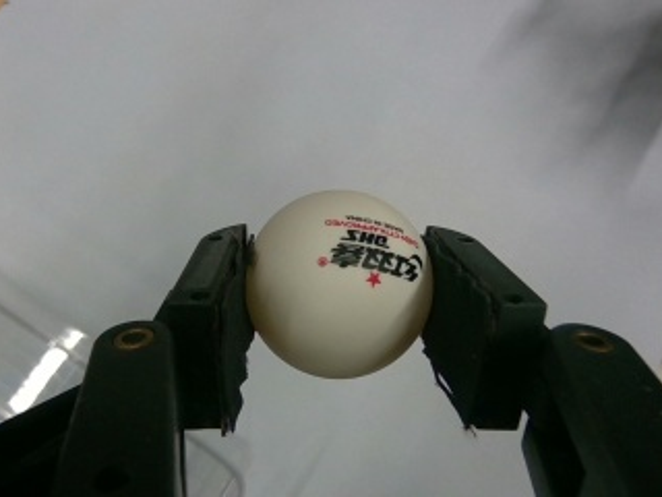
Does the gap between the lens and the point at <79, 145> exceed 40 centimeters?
No.
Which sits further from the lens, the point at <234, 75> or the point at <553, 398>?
point at <234, 75>
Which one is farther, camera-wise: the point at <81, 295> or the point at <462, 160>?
point at <462, 160>
